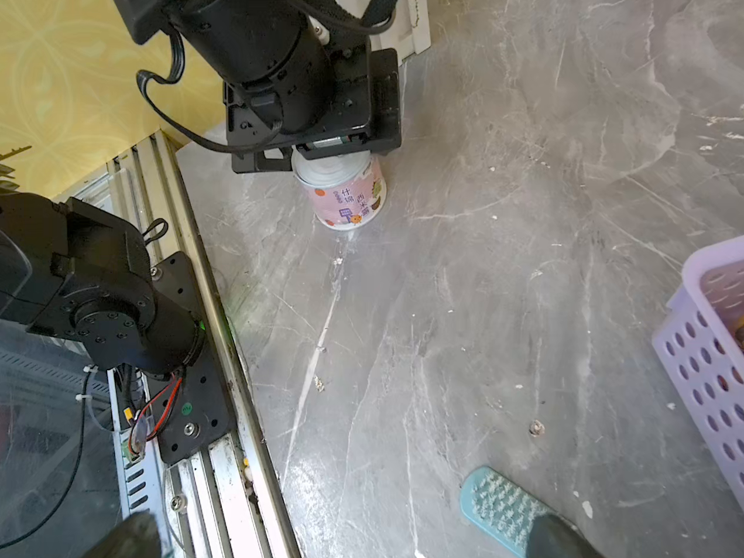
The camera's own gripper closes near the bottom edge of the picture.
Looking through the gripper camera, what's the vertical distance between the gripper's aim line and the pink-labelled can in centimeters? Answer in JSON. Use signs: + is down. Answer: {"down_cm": -2.5}
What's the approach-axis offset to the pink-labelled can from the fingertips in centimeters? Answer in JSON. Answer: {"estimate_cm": 28.0}
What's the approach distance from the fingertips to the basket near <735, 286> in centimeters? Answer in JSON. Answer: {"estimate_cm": 14.6}
